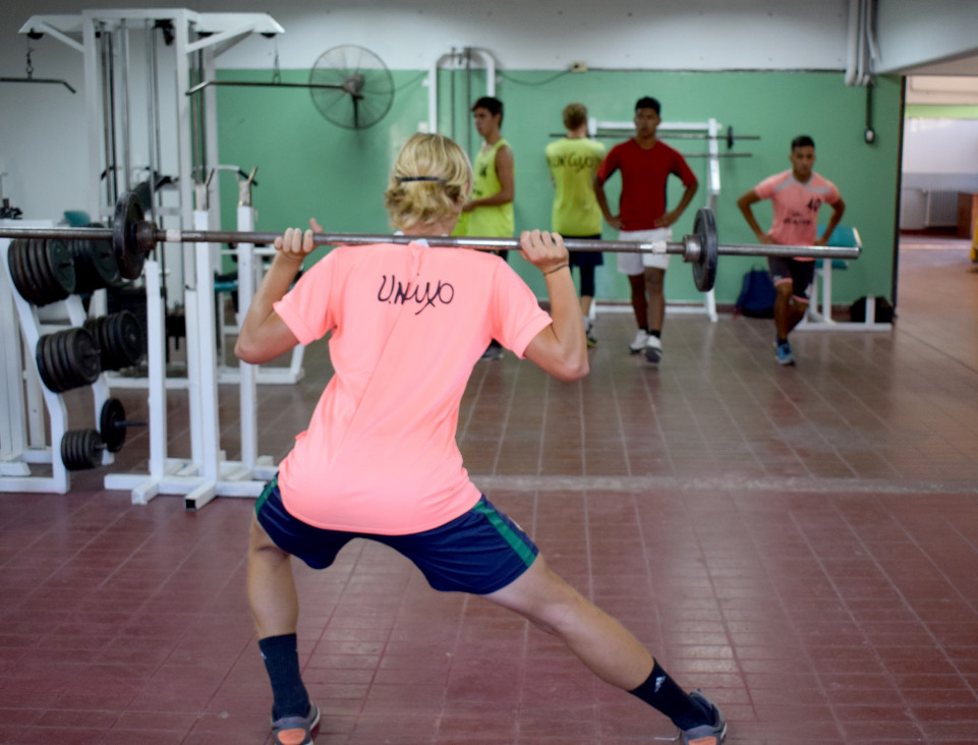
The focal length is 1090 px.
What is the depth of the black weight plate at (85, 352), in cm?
453.1
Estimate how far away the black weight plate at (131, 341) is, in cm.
485.2
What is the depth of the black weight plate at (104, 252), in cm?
480.1
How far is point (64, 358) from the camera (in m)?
4.438
